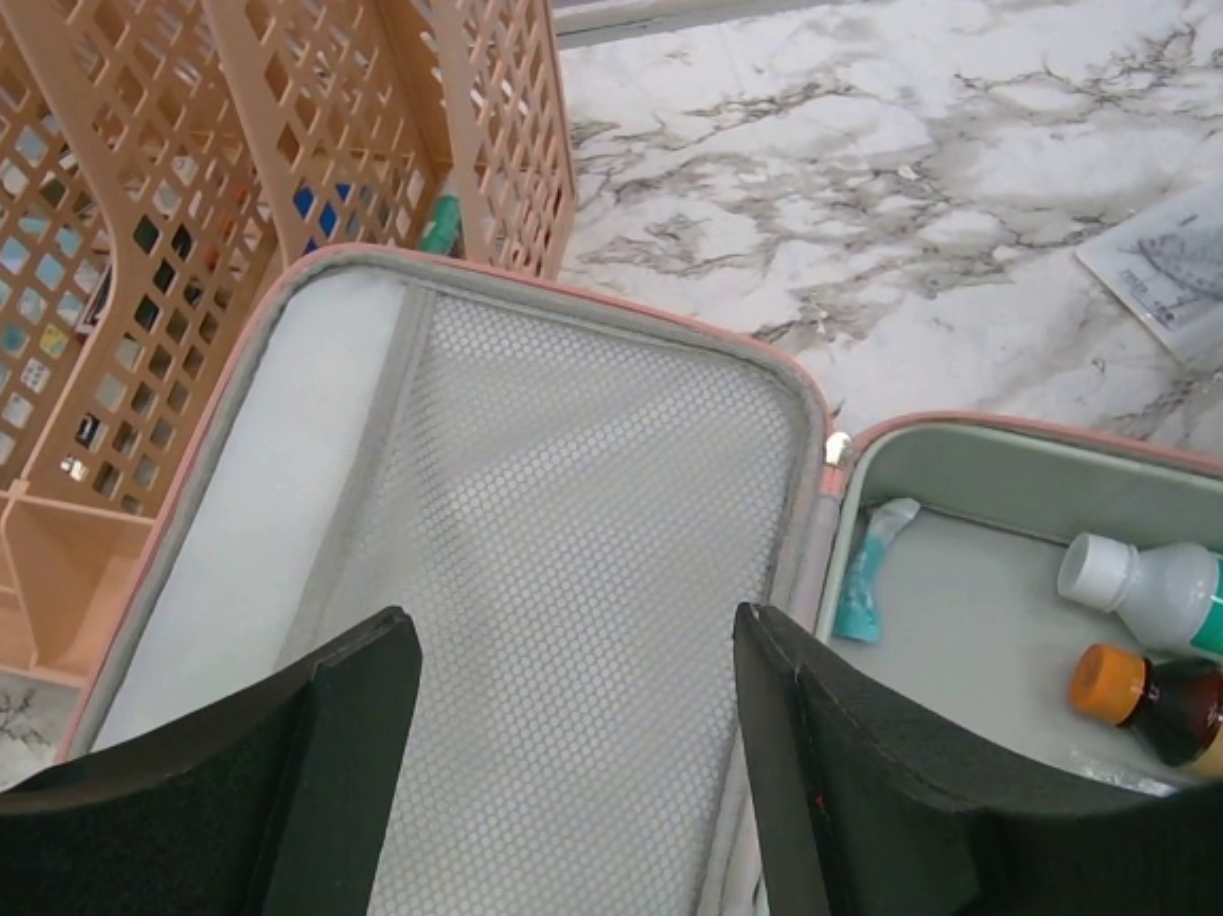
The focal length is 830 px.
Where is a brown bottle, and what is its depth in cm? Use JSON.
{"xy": [1207, 719], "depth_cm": 30.2}
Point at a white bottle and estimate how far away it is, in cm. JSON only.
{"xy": [1183, 599], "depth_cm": 31.8}
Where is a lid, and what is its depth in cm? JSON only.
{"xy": [1103, 690], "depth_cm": 31.6}
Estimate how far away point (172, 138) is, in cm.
37.1
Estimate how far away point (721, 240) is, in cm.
45.5
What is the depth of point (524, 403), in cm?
30.2
